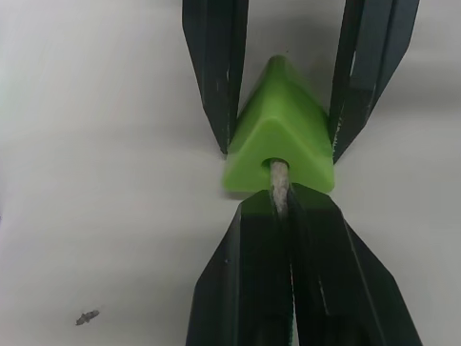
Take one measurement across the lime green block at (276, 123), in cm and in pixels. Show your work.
Real span ≈ 2.6 cm
Edges: (238, 123), (325, 124)
Span in pixels = sqrt((325 - 238)^2 + (124 - 123)^2) = 87 px
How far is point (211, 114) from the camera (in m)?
0.105
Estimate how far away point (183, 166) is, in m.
0.124
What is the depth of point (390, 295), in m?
0.062
